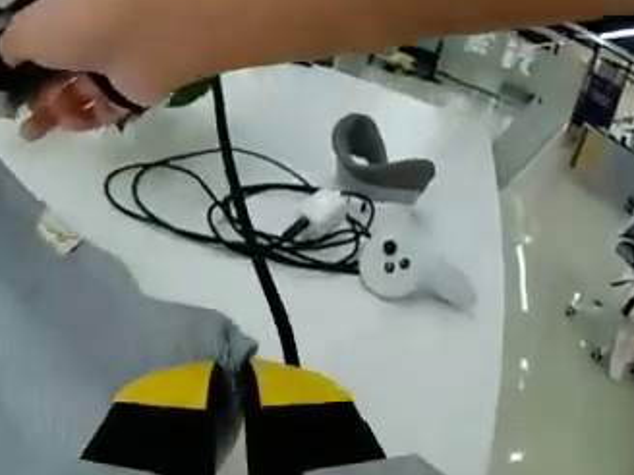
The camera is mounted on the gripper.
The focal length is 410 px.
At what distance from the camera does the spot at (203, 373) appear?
10.3 cm
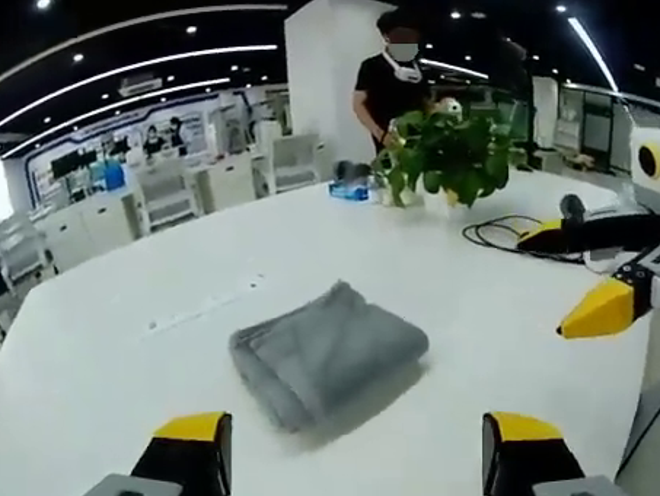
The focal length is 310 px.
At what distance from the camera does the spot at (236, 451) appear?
25.0 cm
